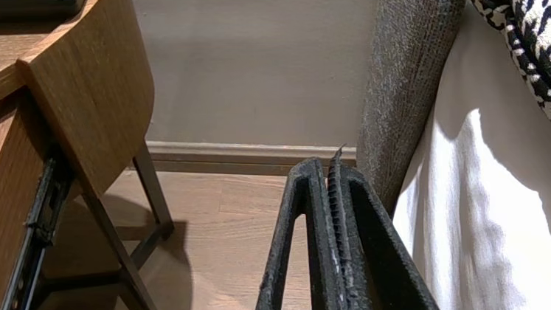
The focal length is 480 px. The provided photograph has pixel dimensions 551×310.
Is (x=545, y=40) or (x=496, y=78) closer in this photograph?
(x=545, y=40)

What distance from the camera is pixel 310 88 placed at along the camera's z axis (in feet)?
2.705

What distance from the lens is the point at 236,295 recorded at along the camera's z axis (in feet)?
2.882

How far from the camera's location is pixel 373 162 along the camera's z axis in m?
0.607

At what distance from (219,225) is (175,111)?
0.251 m

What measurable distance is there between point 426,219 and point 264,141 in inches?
24.20

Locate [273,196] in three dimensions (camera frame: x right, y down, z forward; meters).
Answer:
(-0.005, 0.092, 1.039)

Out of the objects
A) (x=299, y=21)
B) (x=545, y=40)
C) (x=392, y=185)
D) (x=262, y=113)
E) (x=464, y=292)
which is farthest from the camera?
(x=262, y=113)

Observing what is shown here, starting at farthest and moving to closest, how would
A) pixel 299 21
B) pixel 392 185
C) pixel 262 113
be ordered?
1. pixel 262 113
2. pixel 299 21
3. pixel 392 185

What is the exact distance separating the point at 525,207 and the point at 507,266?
1.40 inches

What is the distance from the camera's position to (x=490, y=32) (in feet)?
1.128

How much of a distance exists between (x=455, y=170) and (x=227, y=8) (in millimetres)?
511

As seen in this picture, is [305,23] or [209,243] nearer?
[305,23]

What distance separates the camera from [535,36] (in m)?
0.253

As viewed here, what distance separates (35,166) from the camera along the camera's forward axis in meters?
0.371

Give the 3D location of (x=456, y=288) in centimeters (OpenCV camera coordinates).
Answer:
(12.9, 9.6, 33.3)

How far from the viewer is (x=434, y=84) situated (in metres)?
0.429

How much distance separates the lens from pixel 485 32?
0.351 m

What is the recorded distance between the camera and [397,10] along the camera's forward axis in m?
0.463

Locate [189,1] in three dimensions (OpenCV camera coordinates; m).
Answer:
(-0.134, -0.239, 0.757)

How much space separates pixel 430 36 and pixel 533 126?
142 mm

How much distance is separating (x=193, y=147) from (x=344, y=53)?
0.421m

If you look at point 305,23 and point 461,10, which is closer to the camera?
point 461,10
